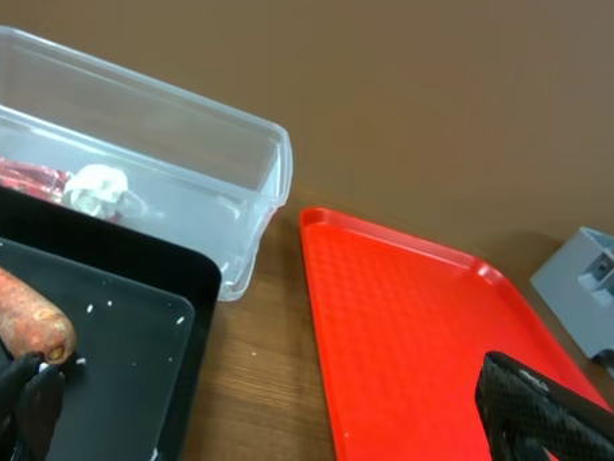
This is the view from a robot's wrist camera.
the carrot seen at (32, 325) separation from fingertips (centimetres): 19.9
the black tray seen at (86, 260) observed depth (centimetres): 34.4
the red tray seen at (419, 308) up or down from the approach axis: down
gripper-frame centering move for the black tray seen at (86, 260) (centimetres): left by 14.3 and down by 10.8
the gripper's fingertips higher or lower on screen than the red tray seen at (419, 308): lower
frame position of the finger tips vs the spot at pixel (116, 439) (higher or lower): higher
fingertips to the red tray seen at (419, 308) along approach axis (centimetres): 30.8
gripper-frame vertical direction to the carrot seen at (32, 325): down
